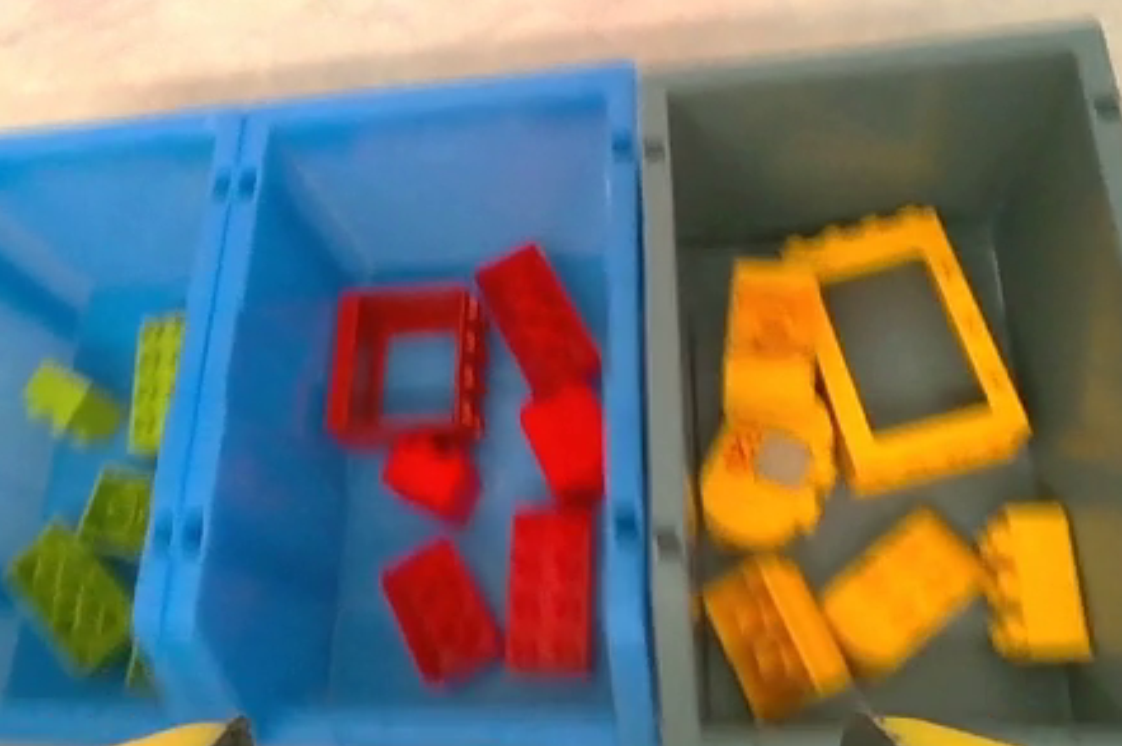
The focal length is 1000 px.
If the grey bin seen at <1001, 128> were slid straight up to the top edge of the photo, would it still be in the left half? No.
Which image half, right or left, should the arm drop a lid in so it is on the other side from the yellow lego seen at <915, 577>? Left.
